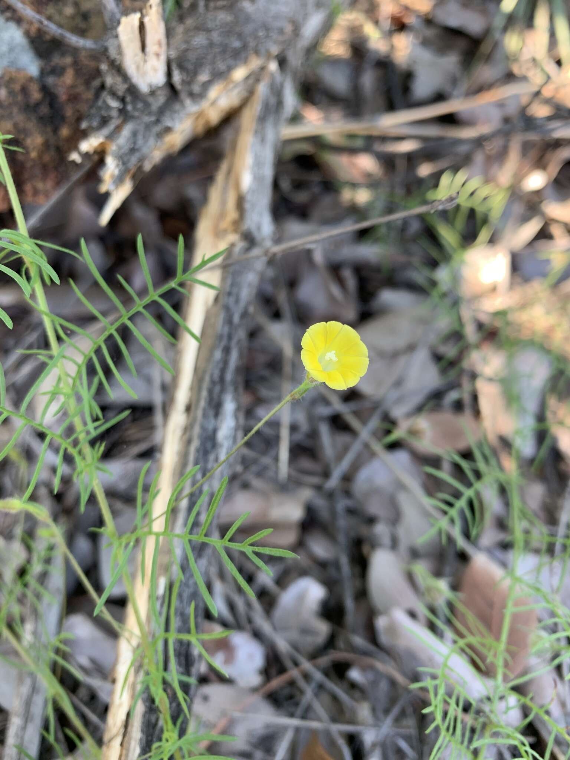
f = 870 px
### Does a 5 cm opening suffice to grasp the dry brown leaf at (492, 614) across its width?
yes

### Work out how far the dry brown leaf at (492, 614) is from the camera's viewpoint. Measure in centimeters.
roughly 28.3 cm

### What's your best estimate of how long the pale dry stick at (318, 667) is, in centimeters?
roughly 8.4 cm

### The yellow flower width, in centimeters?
roughly 1.7 cm

